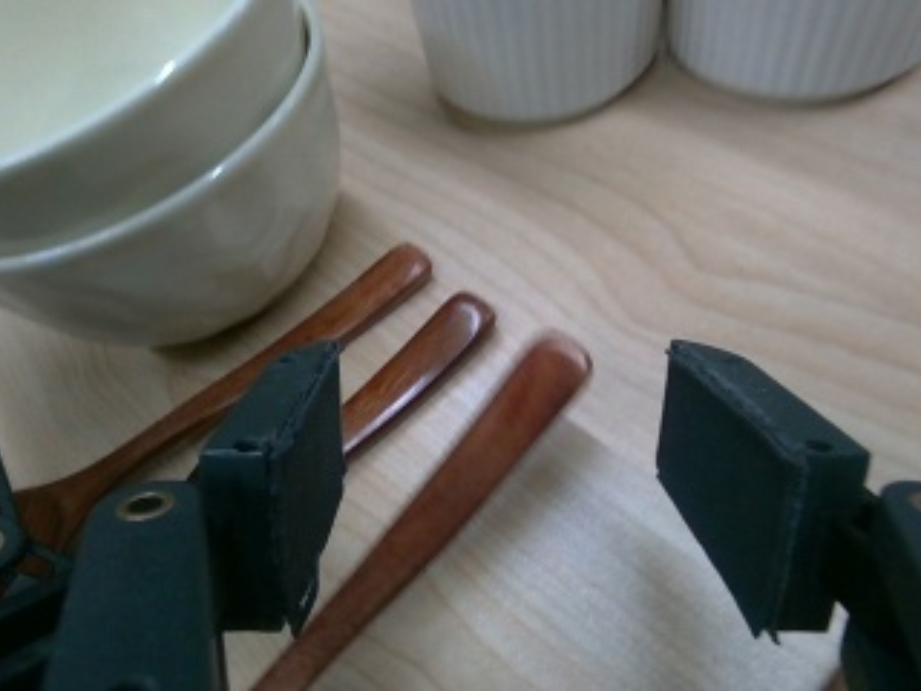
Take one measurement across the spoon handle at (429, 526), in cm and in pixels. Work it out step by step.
True size ≈ 1.1 cm
Endpoints: (407, 508), (447, 541)
Apparent size = sqrt((447 - 407)^2 + (541 - 508)^2) = 52 px
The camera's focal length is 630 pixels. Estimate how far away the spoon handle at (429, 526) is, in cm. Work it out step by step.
Depth = focal length * true size / apparent size = 630 * 1.1 / 52 = 13.3 cm
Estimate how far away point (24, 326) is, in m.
0.217
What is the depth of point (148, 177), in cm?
12.5
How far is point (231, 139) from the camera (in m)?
0.134
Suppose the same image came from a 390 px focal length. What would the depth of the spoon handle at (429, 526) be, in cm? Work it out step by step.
Depth = focal length * true size / apparent size = 390 * 1.1 / 52 = 8.3 cm
